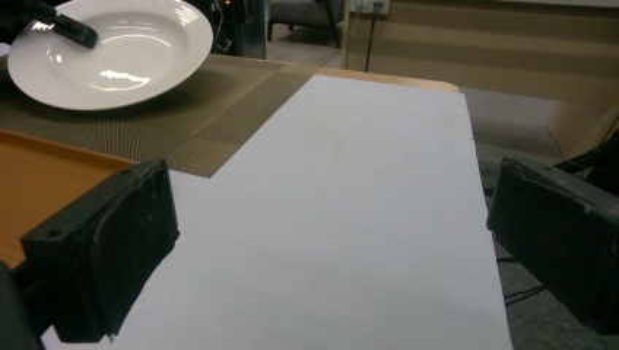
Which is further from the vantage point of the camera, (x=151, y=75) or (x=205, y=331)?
(x=151, y=75)

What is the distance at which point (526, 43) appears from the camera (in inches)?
50.07

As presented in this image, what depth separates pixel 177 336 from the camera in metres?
0.14

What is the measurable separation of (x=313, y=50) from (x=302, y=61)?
1.457 ft

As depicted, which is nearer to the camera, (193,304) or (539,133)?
(193,304)

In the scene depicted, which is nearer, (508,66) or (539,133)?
(508,66)

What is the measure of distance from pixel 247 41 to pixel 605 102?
167.9cm

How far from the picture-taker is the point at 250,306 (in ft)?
0.51

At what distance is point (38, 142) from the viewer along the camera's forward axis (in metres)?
0.26

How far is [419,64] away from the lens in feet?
4.68

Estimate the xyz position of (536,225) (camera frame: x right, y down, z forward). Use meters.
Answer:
(0.055, 0.012, 0.076)

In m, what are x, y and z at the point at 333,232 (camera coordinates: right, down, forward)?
(0.015, 0.036, 0.198)

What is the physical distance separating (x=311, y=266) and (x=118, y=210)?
12.7 cm

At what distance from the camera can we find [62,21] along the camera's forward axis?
1.165ft

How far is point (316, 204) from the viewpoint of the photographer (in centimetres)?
22.0

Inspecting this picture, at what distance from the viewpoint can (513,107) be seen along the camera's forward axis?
7.041 feet

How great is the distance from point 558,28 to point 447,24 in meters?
0.40
